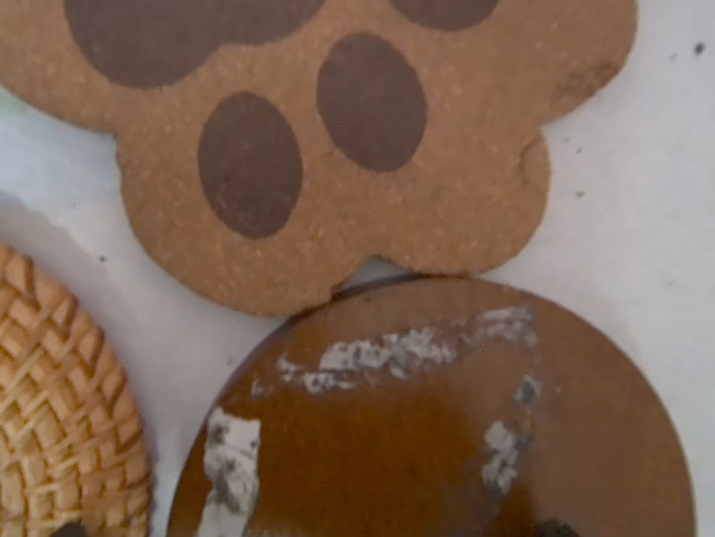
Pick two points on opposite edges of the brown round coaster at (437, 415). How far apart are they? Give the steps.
True size ≈ 10.3 cm
Edge pixels: (181, 479), (689, 479)
Size in pixels = 689 - 181 = 508 px
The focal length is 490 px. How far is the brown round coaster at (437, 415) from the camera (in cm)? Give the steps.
Distance from the camera = focal length * true size / size in pixels = 490 * 10.3 / 508 = 9.9 cm
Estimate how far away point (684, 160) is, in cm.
10.3
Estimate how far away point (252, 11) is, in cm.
8.9
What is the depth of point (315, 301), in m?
0.096
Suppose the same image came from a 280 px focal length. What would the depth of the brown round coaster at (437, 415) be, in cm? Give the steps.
Distance from the camera = focal length * true size / size in pixels = 280 * 10.3 / 508 = 5.7 cm
